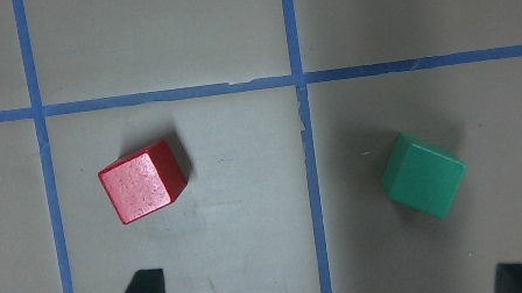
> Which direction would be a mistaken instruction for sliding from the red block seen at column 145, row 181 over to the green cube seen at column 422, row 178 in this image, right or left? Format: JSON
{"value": "left"}
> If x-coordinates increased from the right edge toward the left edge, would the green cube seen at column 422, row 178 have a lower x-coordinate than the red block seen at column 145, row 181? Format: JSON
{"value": "yes"}
